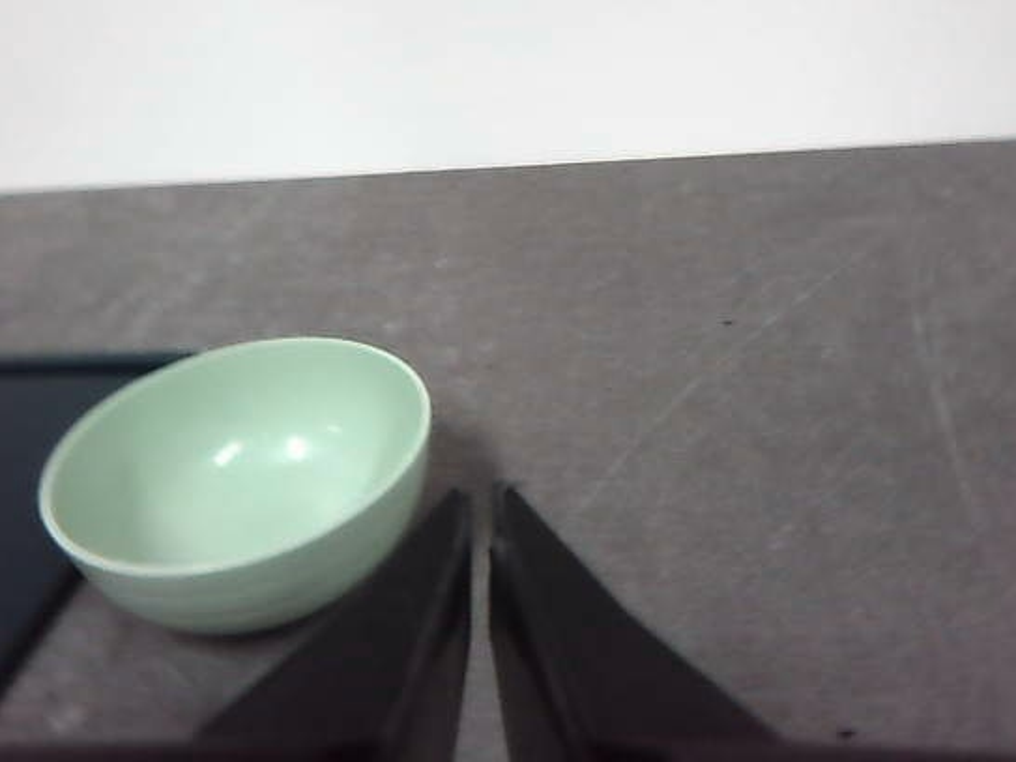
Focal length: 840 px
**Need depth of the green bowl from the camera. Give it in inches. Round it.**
14 inches

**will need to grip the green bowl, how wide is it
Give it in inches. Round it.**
5 inches

